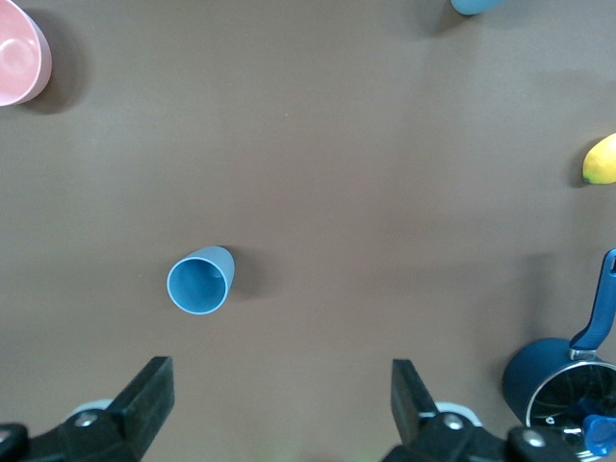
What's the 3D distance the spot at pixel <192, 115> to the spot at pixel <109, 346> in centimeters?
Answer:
Roughly 39.6 centimetres.
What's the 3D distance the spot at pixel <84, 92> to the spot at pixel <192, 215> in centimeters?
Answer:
Roughly 22.7 centimetres.
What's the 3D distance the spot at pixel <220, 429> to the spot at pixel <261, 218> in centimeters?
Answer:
Roughly 37.7 centimetres.
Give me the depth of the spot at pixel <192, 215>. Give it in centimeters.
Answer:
The camera is 56.0 centimetres from the spot at pixel <192, 215>.
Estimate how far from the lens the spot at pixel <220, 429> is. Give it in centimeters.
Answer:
It's roughly 63.7 centimetres from the lens.
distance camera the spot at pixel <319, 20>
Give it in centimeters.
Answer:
I'd estimate 50.5 centimetres.
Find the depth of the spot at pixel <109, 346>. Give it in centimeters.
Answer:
60.5 centimetres, roughly.
